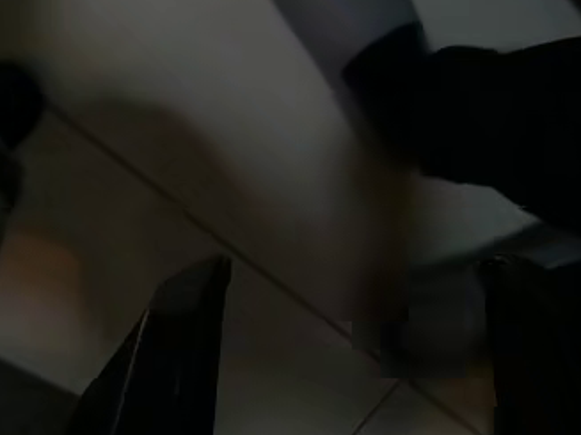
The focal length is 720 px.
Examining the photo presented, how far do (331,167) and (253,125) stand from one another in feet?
0.277

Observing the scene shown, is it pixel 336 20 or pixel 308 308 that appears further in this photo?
pixel 308 308

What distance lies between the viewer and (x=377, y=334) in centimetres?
72.8

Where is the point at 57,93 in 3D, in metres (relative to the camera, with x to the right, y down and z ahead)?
(-0.183, -0.098, 0.559)

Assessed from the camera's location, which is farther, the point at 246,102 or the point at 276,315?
the point at 276,315

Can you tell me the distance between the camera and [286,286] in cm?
67.6

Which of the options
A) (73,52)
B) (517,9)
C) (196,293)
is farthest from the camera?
(517,9)

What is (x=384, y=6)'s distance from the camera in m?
0.570

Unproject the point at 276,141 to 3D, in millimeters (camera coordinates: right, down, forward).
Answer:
(-12, -67, 621)

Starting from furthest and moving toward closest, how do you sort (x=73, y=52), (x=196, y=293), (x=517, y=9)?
(x=517, y=9) → (x=73, y=52) → (x=196, y=293)

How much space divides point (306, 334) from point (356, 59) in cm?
27.5

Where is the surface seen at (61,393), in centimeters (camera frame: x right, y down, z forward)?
(-20.4, 15.5, 64.9)

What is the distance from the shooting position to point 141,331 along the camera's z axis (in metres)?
0.091

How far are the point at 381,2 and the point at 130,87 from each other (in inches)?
8.39

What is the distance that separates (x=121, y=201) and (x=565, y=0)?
442 millimetres

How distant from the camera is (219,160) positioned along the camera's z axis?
0.611m

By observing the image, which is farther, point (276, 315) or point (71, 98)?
point (276, 315)

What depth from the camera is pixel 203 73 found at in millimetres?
584

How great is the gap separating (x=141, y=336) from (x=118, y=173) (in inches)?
20.47

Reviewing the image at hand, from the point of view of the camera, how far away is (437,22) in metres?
0.640

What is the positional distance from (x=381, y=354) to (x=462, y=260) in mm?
126

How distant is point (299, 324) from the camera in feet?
2.281

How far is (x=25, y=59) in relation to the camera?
545mm
